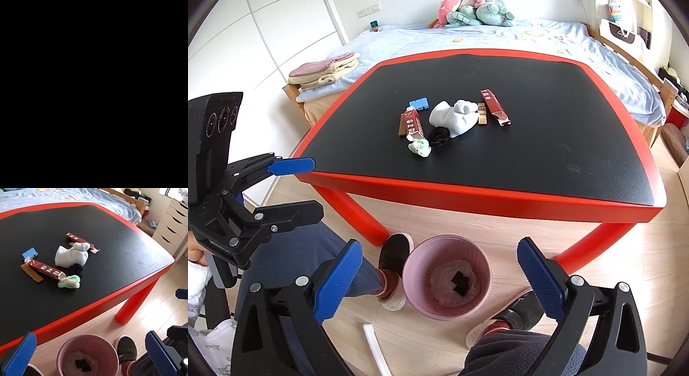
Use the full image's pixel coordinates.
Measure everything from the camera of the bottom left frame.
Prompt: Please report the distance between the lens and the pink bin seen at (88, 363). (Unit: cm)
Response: 52.3

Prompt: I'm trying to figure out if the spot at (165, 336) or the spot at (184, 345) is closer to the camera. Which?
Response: spot at (184, 345)

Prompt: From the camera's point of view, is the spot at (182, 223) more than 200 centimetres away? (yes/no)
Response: No

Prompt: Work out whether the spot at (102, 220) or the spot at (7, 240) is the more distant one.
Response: spot at (102, 220)

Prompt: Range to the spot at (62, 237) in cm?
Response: 33.6

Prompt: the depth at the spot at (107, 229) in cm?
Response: 42.1

